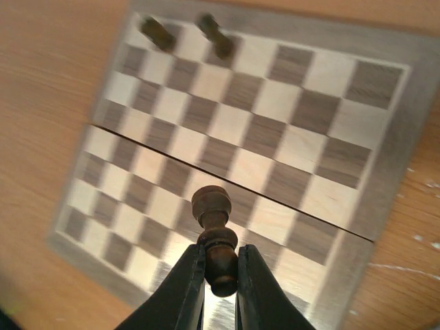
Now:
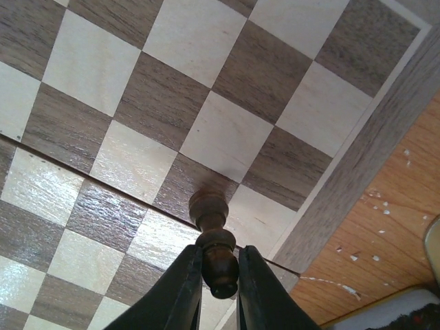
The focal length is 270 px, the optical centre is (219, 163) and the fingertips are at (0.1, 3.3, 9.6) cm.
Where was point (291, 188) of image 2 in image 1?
[347, 173]
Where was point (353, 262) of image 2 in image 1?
[438, 250]
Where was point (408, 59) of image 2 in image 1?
[402, 85]
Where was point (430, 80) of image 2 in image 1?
[423, 93]
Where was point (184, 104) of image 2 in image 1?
[275, 134]
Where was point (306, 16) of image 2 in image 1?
[332, 79]
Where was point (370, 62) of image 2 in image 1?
[377, 91]
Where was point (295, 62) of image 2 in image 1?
[332, 101]
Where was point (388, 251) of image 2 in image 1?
out of view
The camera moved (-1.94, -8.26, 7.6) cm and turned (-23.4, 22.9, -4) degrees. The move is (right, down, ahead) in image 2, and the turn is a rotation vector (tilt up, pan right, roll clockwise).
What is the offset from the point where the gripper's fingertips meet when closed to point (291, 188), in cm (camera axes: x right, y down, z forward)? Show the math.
Match in image 1: (347, 173)
Lens distortion: small
With the camera's turn undone = (347, 173) rotated by (23.4, -22.9, 4) degrees = (236, 66)
Shift in y = 66 − 188 = -122 px
Pixels from centre = 66 − 163 = -97 px
Depth = (focal length × move down − pixels from centre × move ahead) / shift = (270 × (-8.26) − (-97) × 7.6) / (-122) = (-2230.2 − (-737.2)) / (-122) = -1493 / (-122) = 12.2 cm
Right of the camera = (x − centre x) × depth / focal length = (291 − 219) × 12.2 / 270 = 3.3 cm
Down from the camera = (y − centre y) × depth / focal length = (188 − 163) × 12.2 / 270 = 1.1 cm
From the fingertips = (right, down, depth) − fingertips = (3.3, 1.1, 12.2) − (0.1, 3.3, 9.6) = (3.2, -2.2, 2.6) cm
Is that point where the fingertips would close? no
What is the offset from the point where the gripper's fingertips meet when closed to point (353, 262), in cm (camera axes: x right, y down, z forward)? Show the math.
Match in image 1: (438, 250)
Lens distortion: small
With the camera's turn undone = (438, 250) rotated by (23.4, -22.9, 4) degrees = (290, 139)
Shift in y = 139 − 262 = -123 px
Pixels from centre = 139 − 163 = -24 px
Depth = (focal length × move down − pixels from centre × move ahead) / shift = (270 × (-8.26) − (-24) × 7.6) / (-123) = (-2230.2 − (-182.4)) / (-123) = -2047.8 / (-123) = 16.6 cm
Right of the camera = (x − centre x) × depth / focal length = (353 − 219) × 16.6 / 270 = 8.2 cm
Down from the camera = (y − centre y) × depth / focal length = (262 − 163) × 16.6 / 270 = 6.1 cm
From the fingertips = (right, down, depth) − fingertips = (8.2, 6.1, 16.6) − (0.1, 3.3, 9.6) = (8.1, 2.8, 7.0) cm
Is that point where the fingertips would close? no
